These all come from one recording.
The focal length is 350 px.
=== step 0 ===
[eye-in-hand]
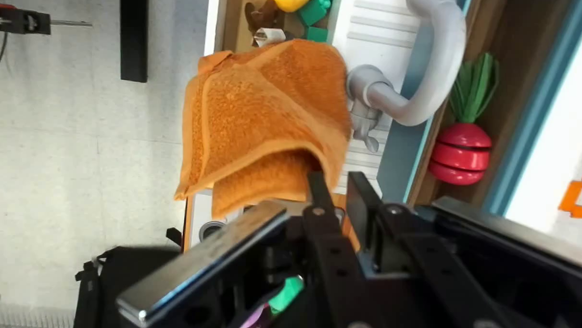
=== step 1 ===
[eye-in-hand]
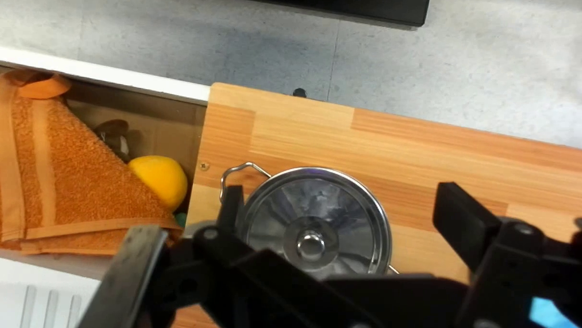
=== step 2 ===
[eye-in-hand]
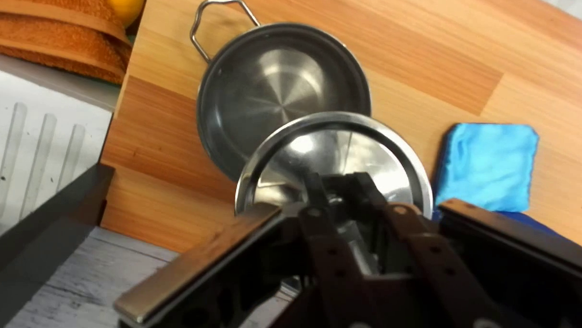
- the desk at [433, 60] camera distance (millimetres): 233
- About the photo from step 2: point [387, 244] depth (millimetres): 120
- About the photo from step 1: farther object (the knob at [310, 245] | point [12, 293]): point [12, 293]
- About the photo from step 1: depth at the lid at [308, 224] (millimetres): 231
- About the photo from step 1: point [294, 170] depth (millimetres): 228
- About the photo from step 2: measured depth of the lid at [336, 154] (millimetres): 180
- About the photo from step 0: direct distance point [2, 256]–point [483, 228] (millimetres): 1549
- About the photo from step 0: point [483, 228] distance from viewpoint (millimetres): 113
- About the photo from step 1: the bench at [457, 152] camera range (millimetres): 259
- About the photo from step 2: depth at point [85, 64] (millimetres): 246
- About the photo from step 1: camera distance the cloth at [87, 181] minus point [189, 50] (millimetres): -555
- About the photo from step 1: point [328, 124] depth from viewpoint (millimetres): 263
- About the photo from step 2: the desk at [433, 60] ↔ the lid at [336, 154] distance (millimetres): 108
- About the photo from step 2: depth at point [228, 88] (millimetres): 220
